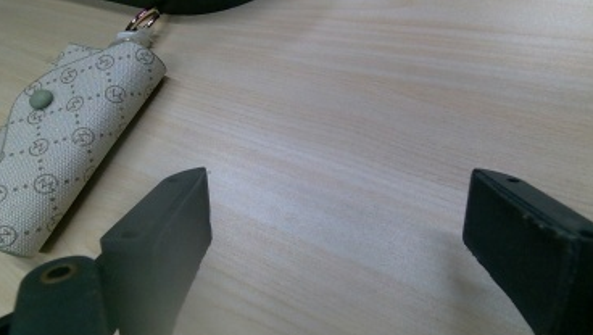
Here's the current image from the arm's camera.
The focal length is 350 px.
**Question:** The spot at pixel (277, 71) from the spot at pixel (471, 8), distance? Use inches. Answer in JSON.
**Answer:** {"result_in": 3.8}

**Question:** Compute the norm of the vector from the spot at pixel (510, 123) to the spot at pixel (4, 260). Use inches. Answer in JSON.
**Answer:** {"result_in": 9.0}

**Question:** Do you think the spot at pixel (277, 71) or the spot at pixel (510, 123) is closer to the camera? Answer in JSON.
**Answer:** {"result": "spot at pixel (510, 123)"}

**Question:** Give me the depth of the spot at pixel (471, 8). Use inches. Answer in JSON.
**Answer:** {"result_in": 6.4}

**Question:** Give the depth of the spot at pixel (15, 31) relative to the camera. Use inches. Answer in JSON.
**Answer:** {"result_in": 9.8}

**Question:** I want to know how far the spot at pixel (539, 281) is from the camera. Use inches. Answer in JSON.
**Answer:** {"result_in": 2.7}

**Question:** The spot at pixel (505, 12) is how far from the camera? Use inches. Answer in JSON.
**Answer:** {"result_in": 6.2}

